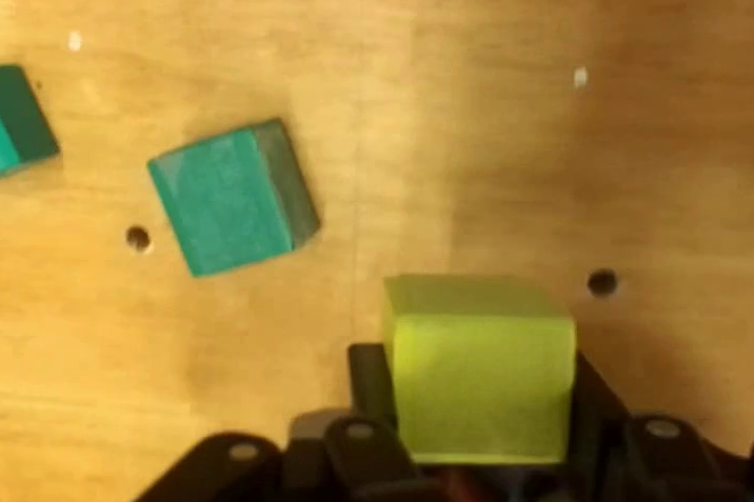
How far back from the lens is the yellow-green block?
Approx. 15 centimetres.

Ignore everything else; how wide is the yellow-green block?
Approx. 4 centimetres.

